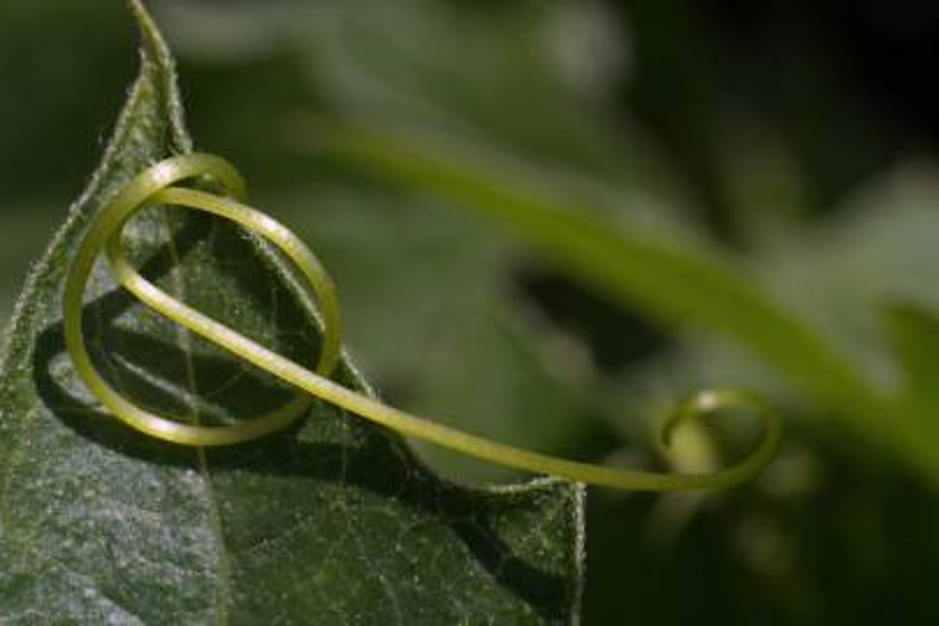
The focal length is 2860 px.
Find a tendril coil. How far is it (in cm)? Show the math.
Position in the image: (328, 355)
Edges: (77, 258), (738, 481)
Span in pixels = √((738 − 77)² + (481 − 258)²) = 698 px
Physical span ≈ 4.7 cm
Distance = focal length × physical span ÷ span in pixels = 2860 × 4.7 ÷ 698 = 19.3 cm
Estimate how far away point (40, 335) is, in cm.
19.3
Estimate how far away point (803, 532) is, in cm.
28.2
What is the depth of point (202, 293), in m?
0.19
